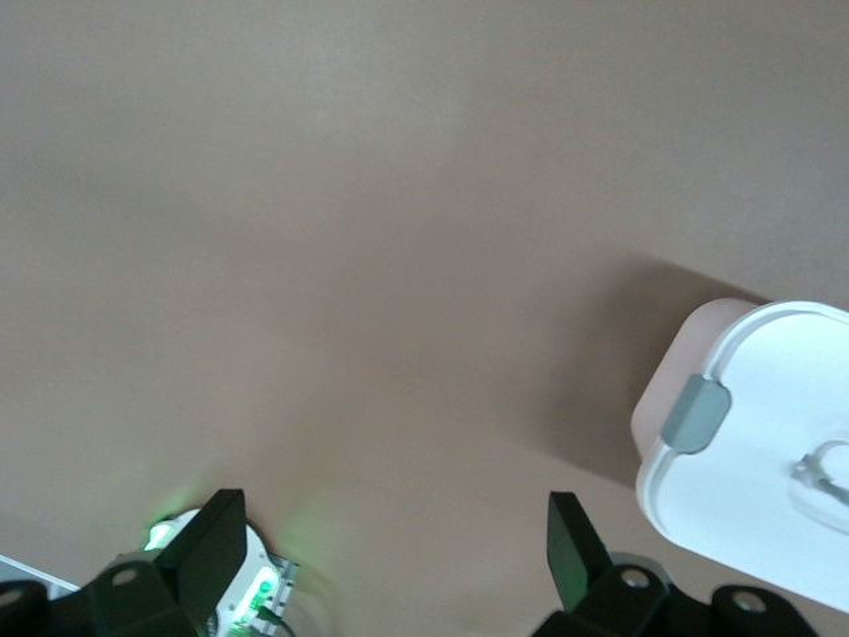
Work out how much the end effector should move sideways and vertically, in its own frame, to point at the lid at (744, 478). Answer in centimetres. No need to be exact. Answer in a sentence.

The gripper should go 28 centimetres to the right and 9 centimetres down.

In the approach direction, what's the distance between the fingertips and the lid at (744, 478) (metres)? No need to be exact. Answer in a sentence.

The approach-axis offset between the TCP and the lid at (744, 478) is 0.26 metres.

